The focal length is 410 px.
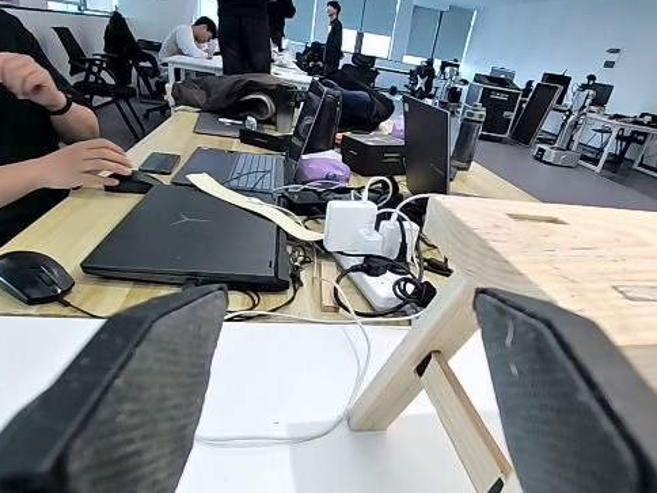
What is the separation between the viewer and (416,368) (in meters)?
0.300

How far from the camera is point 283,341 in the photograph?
48.0 centimetres

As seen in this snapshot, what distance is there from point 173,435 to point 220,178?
969 millimetres

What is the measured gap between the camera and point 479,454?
219 mm

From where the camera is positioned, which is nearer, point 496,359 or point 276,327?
point 496,359

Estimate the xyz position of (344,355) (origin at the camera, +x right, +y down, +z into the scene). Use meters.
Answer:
(0.018, 0.127, 0.469)

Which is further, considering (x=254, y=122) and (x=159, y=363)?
(x=254, y=122)

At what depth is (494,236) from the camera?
0.193m

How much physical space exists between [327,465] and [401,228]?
377 millimetres

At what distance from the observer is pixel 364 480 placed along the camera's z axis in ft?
1.067

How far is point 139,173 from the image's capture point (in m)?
0.903

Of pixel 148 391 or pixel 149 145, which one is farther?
pixel 149 145

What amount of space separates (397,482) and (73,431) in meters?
0.336

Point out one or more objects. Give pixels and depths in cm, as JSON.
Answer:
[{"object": "power strip", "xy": [375, 287], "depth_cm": 57.6}, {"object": "stool", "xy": [599, 269], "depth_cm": 17.3}]

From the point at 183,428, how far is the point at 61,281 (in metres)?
0.529

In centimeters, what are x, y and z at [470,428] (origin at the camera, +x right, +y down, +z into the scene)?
(8.4, 10.8, 23.1)

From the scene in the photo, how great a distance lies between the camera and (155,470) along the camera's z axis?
0.068 meters

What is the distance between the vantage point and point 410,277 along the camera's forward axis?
58.1 centimetres
